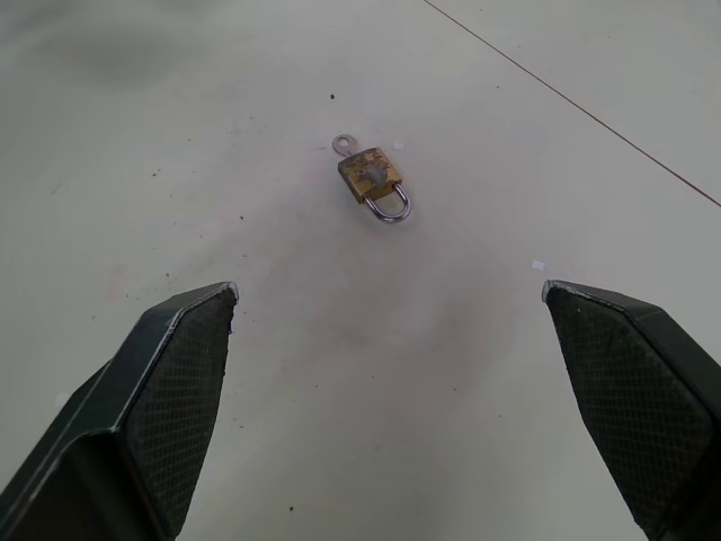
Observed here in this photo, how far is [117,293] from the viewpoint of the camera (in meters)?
0.19

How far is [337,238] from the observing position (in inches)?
8.14

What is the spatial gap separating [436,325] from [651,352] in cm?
11.3

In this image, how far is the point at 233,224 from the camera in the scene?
8.23 inches

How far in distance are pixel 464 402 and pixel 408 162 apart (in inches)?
5.08

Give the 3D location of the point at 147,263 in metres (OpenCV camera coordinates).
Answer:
(-0.093, -0.003, 0.197)

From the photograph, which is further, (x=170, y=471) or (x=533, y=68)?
(x=533, y=68)

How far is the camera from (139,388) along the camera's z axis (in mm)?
60

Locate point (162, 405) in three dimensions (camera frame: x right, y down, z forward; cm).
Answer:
(-2.8, 2.0, 6.5)

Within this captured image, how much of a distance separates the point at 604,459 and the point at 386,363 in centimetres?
9.6

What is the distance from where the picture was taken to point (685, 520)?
6.2 cm

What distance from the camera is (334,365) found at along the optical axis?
6.61 inches

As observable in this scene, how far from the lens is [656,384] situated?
0.216ft

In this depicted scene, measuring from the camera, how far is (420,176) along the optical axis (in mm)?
225

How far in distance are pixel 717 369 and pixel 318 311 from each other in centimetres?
14.0

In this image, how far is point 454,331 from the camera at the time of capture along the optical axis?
0.574ft

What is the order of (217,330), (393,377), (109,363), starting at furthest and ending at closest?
(393,377) > (217,330) > (109,363)

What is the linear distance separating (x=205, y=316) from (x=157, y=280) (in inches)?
4.93

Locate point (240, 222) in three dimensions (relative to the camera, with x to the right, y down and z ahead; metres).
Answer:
(-0.054, -0.023, 0.210)

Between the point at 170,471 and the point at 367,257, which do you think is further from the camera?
the point at 367,257

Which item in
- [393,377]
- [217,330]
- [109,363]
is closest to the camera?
[109,363]

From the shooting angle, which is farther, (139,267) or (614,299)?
(139,267)
